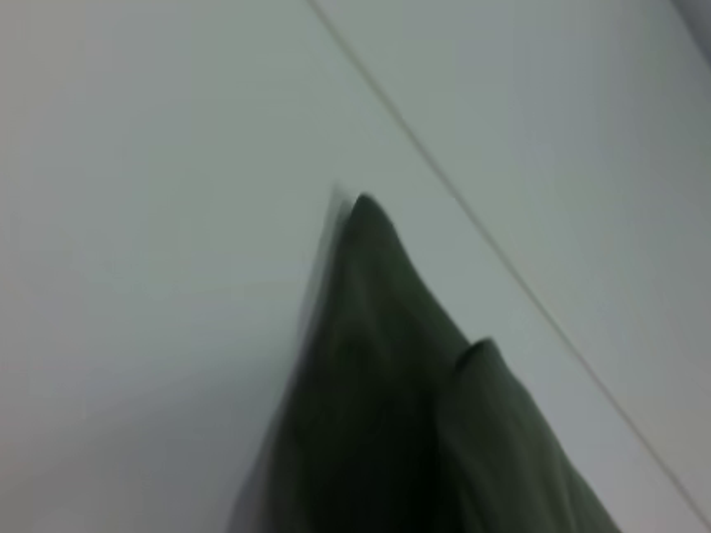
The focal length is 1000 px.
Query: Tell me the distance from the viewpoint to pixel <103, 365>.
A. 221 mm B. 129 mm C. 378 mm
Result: A.
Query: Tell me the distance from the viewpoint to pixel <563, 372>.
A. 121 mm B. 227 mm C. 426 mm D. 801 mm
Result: C.
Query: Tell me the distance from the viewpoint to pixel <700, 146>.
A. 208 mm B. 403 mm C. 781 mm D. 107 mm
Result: C.
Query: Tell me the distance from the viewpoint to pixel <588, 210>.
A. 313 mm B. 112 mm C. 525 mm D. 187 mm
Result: C.
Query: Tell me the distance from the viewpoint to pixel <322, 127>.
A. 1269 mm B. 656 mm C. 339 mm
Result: C.
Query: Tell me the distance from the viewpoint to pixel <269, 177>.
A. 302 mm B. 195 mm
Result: A.
